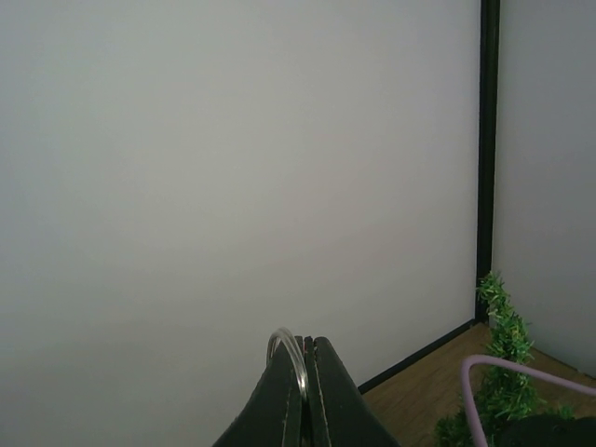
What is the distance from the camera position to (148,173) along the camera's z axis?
0.575 m

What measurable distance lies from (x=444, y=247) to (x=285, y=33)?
0.666 m

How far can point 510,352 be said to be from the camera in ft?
1.214

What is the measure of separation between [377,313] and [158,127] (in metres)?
0.653

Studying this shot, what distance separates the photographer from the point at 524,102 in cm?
84.9

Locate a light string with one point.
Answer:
(297, 365)

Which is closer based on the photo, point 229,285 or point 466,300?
point 229,285

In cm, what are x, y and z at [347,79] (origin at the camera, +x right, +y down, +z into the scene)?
(9.0, -28.7, 71.0)

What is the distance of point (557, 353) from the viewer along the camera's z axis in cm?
95.3

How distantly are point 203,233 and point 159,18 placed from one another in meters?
0.339

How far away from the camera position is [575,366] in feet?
3.012

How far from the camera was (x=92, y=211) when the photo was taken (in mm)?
549

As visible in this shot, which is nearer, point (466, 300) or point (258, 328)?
point (258, 328)

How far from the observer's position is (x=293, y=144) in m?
0.687

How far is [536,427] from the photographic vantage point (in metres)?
0.229

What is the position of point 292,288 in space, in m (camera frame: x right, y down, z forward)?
(-0.019, 0.129, 0.765)

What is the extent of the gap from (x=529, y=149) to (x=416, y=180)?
0.286m

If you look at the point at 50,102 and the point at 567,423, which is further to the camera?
the point at 50,102
